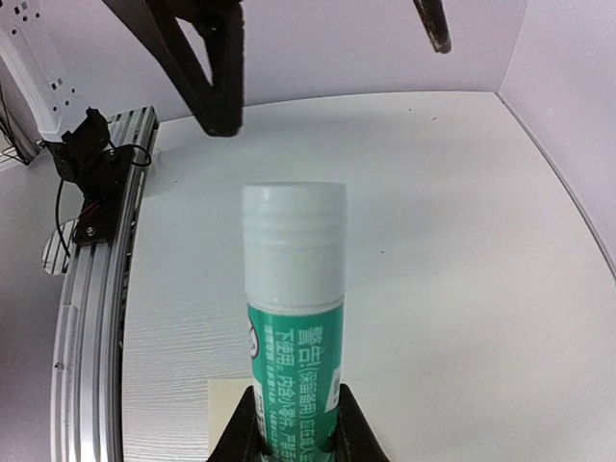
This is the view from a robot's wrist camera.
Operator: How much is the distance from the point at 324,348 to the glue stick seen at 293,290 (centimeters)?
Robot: around 1.4cm
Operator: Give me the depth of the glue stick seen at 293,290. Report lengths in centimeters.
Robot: around 5.6cm
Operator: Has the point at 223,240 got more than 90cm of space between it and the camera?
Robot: no
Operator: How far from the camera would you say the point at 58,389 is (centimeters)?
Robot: around 29.8cm
